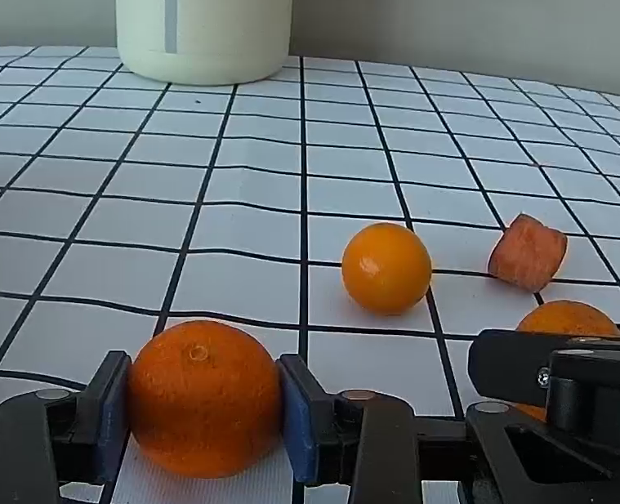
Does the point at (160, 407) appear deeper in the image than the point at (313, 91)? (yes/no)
No.
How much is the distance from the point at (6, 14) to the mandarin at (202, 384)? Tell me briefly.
roughly 533 millimeters
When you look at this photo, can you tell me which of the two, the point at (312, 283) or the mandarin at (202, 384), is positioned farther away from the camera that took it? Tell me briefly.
The more distant is the point at (312, 283).
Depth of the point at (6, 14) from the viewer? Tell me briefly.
Its depth is about 506 millimeters.
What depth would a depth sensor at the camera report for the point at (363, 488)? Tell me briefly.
Approximately 77 millimeters.
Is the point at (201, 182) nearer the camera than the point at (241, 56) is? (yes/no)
Yes.
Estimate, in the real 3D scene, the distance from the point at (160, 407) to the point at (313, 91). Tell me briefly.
Around 339 millimeters, point to point.
